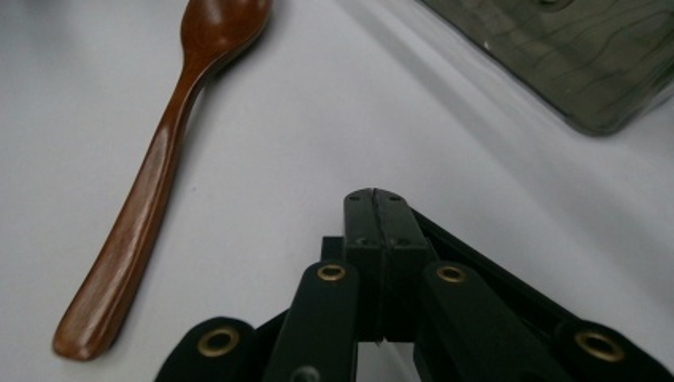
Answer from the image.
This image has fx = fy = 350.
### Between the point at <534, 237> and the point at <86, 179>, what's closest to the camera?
The point at <534, 237>

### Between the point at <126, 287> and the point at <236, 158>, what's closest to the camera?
The point at <126, 287>

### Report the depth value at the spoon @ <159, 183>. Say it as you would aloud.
Twelve centimetres

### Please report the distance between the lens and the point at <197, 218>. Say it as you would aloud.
Twelve centimetres

